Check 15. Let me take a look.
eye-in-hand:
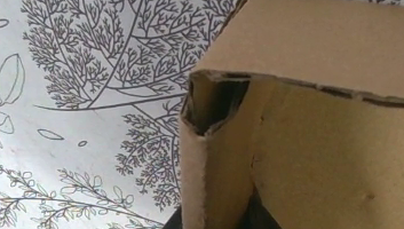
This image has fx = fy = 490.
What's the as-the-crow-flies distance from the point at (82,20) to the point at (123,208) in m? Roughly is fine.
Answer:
approximately 0.07m
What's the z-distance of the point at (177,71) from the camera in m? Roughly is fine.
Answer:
approximately 0.13m
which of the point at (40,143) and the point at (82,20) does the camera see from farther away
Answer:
the point at (40,143)
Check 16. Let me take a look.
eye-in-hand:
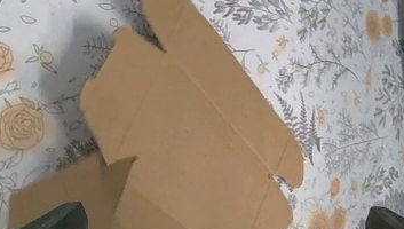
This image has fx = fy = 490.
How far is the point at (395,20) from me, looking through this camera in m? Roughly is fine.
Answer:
approximately 0.64m
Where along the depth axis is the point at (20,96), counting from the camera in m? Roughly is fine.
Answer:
approximately 0.29m
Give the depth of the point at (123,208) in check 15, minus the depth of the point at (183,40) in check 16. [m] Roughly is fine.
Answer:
-0.17m
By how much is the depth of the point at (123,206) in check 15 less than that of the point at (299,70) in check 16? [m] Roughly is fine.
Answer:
0.32m
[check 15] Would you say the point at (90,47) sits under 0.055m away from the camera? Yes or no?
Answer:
no
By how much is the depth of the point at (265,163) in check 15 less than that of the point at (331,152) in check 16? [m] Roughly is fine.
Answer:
0.39m
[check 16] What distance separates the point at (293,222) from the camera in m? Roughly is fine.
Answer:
approximately 0.47m
